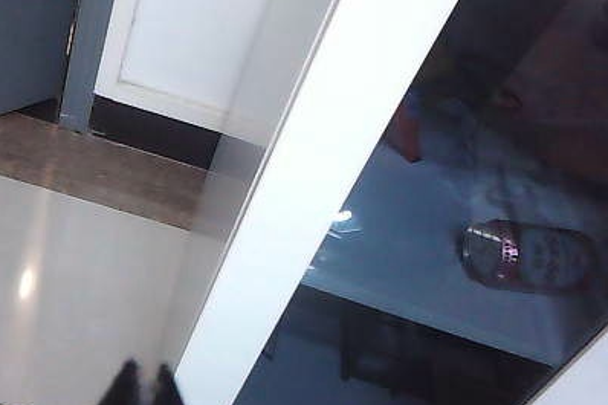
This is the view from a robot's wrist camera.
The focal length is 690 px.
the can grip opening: 0.068m
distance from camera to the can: 0.658m
